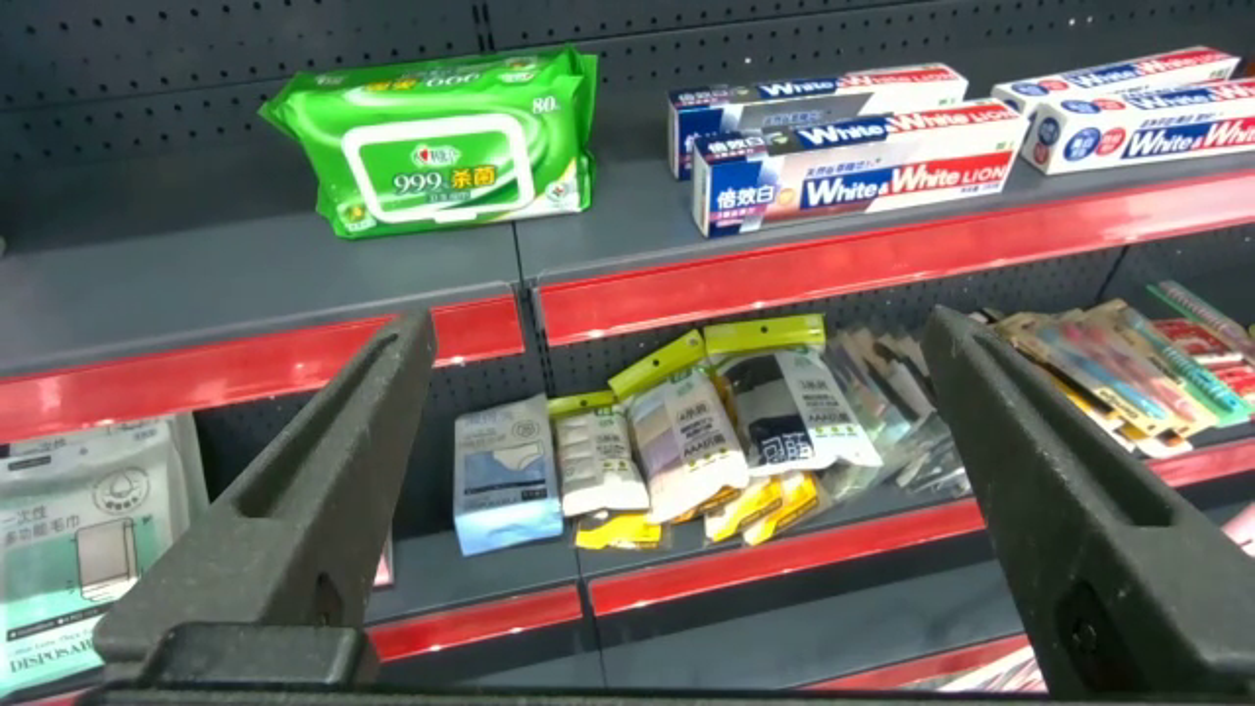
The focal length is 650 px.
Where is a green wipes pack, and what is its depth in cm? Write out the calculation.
Location: (442, 140)
Opposite edges: (310, 158), (588, 127)
Span in pixels = sqrt((588 - 310)^2 + (158 - 127)^2) = 280 px
Actual span: about 18.3 cm
Distance = focal length * actual span / span in pixels = 650 * 18.3 / 280 = 42.5 cm
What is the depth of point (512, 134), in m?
0.42
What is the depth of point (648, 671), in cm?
97.5
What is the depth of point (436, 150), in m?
0.42
